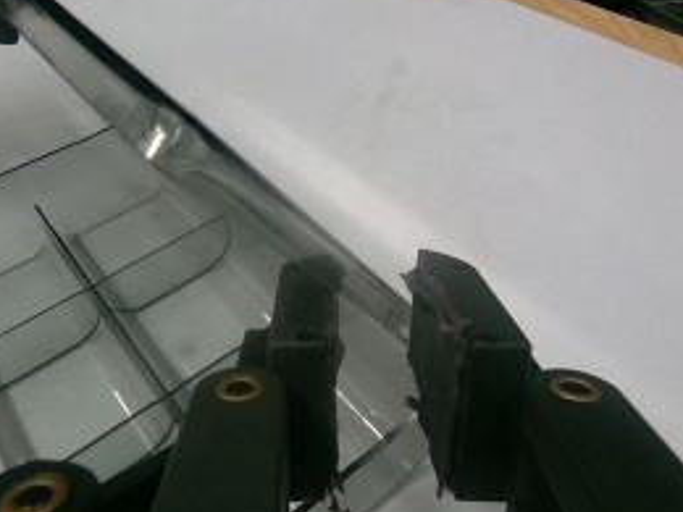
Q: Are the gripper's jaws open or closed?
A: Open, with a gap between them
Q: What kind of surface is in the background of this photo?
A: It is a plain white surface with a strip of light wood along one edge.
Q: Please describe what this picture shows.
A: A dark, worn two-jawed gripper is held over the edge of a clear container with thin dark dividing lines, on a white surface.
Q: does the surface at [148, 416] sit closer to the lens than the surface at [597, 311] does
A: yes
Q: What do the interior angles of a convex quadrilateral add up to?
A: They add up to 360 degrees.
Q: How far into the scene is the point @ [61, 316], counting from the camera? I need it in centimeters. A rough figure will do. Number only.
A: 22
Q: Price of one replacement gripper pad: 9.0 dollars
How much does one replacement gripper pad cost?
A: 9.0 dollars
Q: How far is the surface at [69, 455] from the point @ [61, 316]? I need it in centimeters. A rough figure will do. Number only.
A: 6
